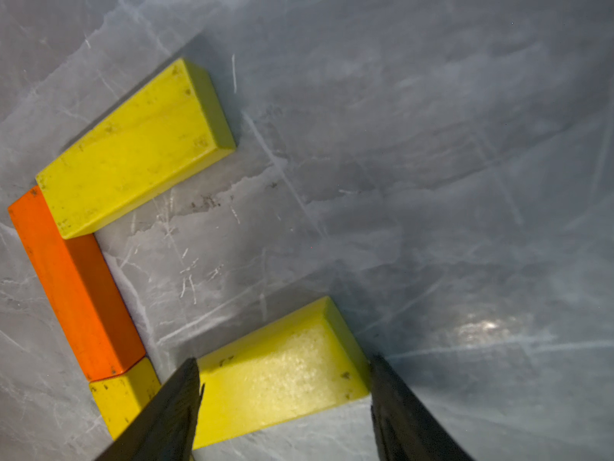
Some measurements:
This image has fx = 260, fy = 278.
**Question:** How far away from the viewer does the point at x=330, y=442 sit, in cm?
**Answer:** 11.2

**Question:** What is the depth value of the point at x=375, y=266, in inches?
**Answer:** 3.7

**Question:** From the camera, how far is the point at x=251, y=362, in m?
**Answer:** 0.095

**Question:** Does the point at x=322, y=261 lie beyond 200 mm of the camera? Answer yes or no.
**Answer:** No

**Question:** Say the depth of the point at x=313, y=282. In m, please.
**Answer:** 0.099

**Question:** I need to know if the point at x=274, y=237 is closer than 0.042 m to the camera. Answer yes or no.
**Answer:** No

